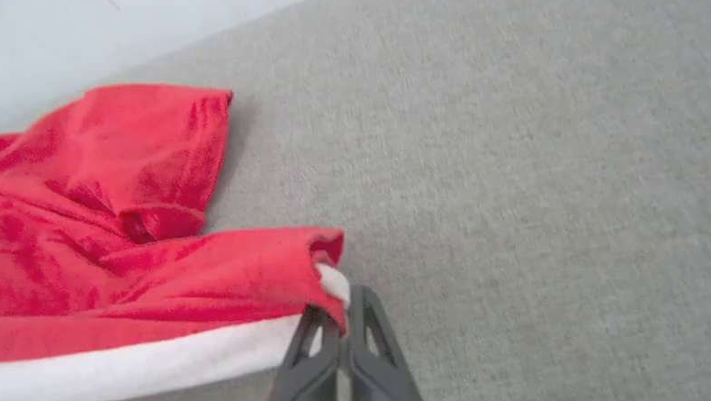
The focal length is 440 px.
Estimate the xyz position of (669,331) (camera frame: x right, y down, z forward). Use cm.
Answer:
(11.1, 4.6, 15.4)

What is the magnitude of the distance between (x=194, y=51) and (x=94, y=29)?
21.5 cm

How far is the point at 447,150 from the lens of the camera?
223mm

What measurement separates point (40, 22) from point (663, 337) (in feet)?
2.00

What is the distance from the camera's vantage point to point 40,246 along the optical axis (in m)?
0.23

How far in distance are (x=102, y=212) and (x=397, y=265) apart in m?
0.16

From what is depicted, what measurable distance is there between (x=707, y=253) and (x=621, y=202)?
0.04 metres

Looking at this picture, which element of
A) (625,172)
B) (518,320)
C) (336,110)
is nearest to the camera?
(518,320)

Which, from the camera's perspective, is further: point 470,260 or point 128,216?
point 128,216

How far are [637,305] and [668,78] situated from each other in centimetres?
11.9

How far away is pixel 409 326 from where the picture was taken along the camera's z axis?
179mm

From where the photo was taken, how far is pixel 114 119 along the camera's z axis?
267mm

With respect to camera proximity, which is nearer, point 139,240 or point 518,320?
point 518,320

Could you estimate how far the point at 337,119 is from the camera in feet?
0.85

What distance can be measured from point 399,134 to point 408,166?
0.074 ft

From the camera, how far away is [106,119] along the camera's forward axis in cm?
26.8

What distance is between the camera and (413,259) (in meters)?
0.19

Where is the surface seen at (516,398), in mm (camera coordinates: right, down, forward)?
(58, 72, 155)

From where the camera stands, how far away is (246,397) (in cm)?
18.1

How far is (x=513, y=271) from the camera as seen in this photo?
180 millimetres

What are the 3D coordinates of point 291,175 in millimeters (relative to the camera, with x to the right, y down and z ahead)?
(-35, -13, 243)

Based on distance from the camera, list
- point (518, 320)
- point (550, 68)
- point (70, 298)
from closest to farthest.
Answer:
point (518, 320), point (70, 298), point (550, 68)

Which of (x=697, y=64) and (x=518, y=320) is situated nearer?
(x=518, y=320)
